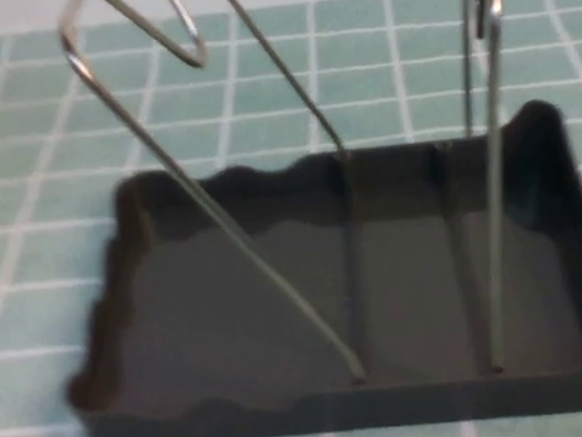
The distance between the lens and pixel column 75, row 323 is 39.4 cm.
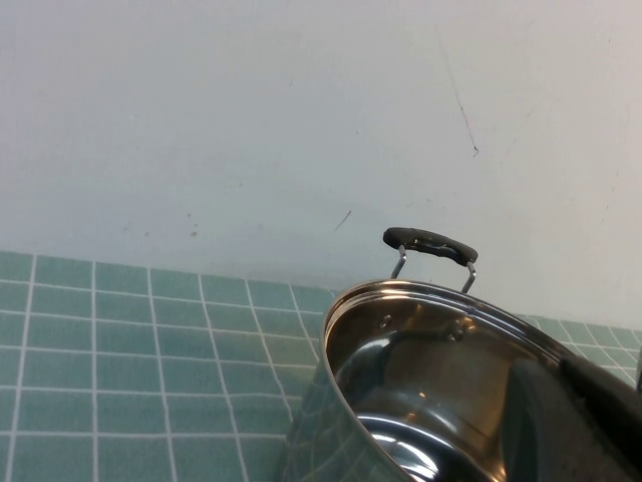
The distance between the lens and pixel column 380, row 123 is 58.5 cm.
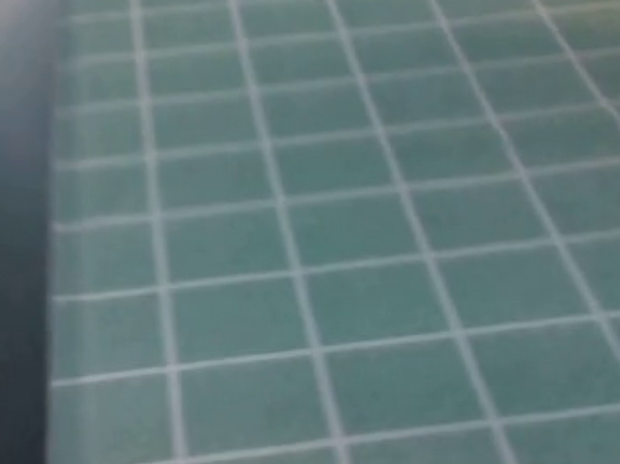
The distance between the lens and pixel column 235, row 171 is 43.8 cm.
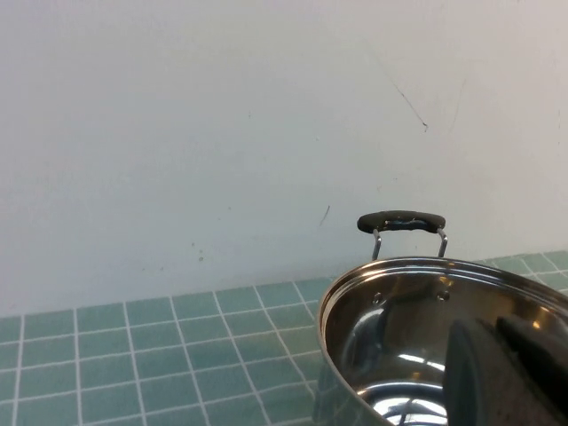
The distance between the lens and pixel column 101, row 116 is 50.1 cm.
